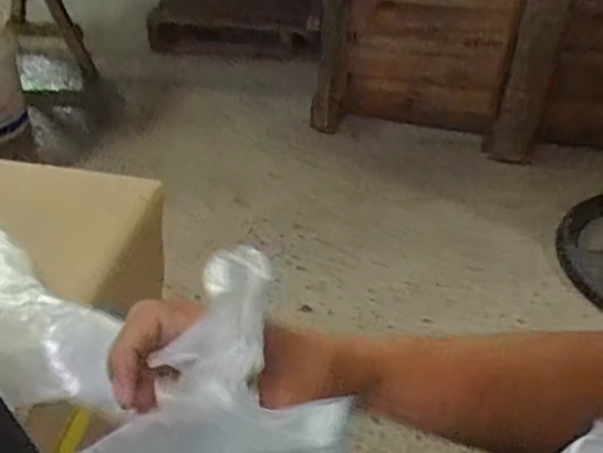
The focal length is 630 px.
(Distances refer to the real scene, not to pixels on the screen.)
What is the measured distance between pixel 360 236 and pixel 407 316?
9.69 inches

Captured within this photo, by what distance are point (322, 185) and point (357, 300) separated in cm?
38.8

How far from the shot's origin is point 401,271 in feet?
4.656

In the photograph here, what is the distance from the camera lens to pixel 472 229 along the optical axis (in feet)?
4.875

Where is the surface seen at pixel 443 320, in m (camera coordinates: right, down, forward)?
(0.293, 0.196, 1.330)

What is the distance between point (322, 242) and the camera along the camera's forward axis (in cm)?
148.6

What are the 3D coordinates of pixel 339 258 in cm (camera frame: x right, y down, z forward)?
(8.5, 7.3, 143.6)

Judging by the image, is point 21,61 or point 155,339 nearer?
point 155,339

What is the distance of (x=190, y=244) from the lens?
4.808 feet

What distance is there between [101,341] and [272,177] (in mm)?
1461

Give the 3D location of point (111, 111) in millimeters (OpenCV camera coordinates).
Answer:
(-550, -333, 1776)

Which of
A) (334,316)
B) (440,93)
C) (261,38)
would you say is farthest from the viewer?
(261,38)

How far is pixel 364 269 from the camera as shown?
4.668 ft

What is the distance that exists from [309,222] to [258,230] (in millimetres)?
140

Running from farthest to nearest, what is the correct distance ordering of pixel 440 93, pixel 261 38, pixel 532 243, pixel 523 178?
pixel 261 38
pixel 440 93
pixel 523 178
pixel 532 243

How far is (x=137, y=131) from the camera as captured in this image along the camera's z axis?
173.8cm

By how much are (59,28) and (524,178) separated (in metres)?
1.519

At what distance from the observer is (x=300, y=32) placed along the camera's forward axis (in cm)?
208.6

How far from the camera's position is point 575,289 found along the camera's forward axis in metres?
1.384

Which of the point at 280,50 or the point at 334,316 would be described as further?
the point at 280,50

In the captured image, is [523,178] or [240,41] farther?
[240,41]

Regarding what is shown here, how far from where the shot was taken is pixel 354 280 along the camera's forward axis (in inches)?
54.59

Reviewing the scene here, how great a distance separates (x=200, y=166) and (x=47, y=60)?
2.532 feet
